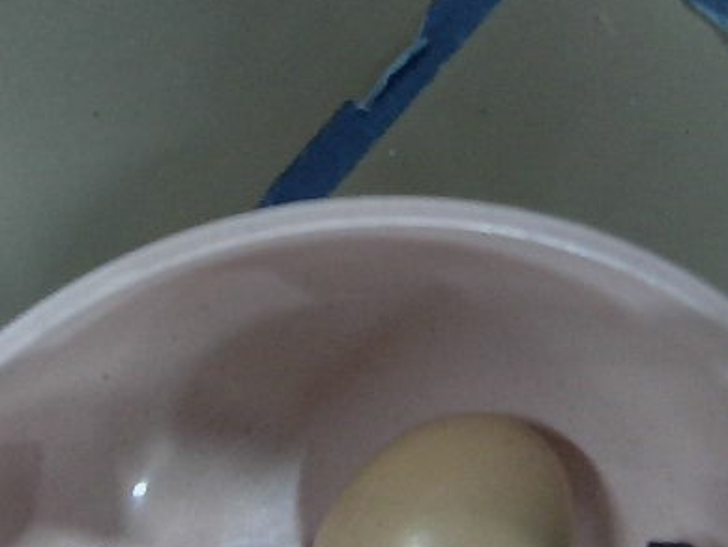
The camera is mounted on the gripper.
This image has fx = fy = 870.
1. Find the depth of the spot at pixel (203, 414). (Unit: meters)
0.166 meters
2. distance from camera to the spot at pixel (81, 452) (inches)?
6.1 inches
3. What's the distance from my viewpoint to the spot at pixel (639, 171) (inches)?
7.1 inches
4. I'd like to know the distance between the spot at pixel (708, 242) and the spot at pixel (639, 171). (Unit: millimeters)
21 millimeters
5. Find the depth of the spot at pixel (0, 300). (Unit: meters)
0.167 meters
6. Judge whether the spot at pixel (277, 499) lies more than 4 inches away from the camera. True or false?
true
